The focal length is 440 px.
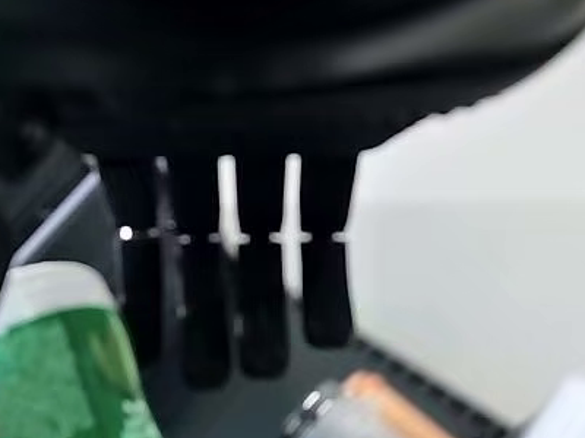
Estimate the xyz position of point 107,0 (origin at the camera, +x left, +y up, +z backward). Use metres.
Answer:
(0.020, 0.023, -0.046)

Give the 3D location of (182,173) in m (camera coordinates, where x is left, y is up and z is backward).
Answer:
(0.029, 0.012, -0.113)

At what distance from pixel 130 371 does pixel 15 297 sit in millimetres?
35

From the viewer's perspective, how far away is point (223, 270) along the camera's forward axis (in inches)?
5.03

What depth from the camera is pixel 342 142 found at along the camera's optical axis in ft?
0.275

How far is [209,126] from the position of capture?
0.235ft

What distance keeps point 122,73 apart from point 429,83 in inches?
1.55

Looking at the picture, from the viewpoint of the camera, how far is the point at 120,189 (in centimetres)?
11.8

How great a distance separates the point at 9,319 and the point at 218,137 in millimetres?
68

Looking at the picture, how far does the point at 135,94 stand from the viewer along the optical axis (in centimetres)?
5.7

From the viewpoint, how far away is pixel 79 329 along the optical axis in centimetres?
10.5

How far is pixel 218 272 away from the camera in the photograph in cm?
12.8

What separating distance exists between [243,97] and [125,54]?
1.6 cm

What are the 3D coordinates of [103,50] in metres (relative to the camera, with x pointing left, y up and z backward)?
(0.022, 0.020, -0.050)

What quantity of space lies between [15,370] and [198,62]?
0.281 feet

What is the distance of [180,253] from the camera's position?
0.128 m

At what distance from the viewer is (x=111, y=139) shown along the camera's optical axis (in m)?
0.075
